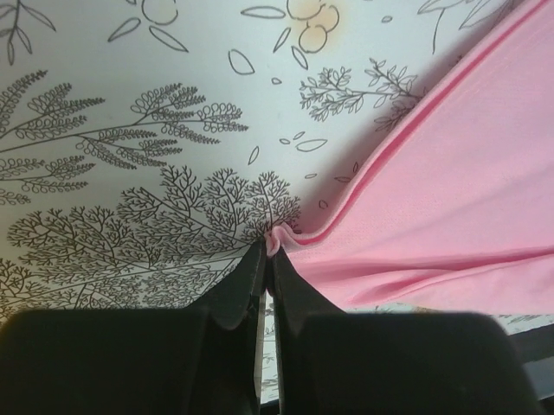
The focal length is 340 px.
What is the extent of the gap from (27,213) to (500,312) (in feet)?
1.058

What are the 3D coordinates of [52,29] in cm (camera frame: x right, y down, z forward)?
(-5.1, -4.2, 7.8)

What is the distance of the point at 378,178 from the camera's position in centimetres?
14.2

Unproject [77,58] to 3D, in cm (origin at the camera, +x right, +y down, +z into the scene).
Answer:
(-4.8, -3.8, 8.3)

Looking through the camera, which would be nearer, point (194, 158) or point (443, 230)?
point (194, 158)

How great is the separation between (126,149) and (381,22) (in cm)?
8.4

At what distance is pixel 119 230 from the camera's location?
0.123 m

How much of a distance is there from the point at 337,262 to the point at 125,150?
112mm

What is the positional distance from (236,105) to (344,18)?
39 millimetres

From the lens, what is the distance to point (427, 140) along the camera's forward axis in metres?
0.135

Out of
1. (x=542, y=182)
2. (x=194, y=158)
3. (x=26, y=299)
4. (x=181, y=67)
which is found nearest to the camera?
(x=181, y=67)

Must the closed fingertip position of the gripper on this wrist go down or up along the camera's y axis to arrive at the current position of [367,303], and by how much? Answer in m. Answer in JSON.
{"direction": "down", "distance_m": 0.038}

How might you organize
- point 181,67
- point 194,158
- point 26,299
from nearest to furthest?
point 181,67 < point 194,158 < point 26,299

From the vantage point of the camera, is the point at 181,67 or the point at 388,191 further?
the point at 388,191

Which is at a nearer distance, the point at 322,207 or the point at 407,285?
the point at 322,207

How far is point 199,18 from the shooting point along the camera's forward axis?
8.4 centimetres

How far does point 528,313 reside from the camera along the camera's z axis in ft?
0.935

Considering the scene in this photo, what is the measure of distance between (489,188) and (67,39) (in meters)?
0.180

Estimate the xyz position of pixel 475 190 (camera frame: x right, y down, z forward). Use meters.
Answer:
(0.100, -0.010, 0.163)

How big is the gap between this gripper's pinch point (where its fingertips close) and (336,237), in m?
0.033

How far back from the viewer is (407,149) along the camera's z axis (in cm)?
13.5

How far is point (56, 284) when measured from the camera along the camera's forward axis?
0.133 m

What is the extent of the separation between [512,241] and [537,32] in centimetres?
13.9

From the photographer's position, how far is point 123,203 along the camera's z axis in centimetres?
11.6

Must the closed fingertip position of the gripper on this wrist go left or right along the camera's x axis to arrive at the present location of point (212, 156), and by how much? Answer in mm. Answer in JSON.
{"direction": "left", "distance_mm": 18}

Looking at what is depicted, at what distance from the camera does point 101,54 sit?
8.4 centimetres

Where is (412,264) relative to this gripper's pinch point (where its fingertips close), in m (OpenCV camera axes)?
(0.083, 0.013, 0.044)
